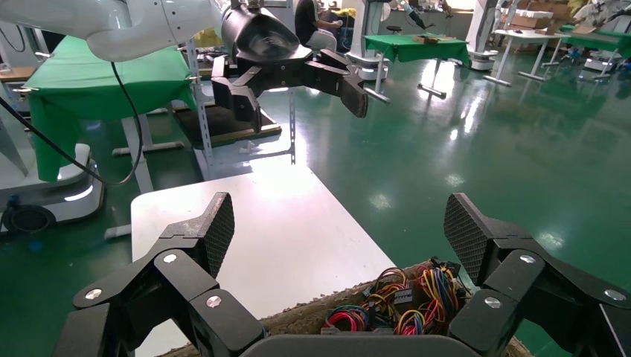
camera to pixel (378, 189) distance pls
That's 6.8 ft.
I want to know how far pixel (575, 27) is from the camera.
Roughly 14.2 ft.
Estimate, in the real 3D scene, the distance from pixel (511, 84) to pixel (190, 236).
Approximately 14.7 ft.
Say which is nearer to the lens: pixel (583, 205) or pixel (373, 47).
Pixel (583, 205) is closer.
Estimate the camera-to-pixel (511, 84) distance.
Approximately 12.3 ft.
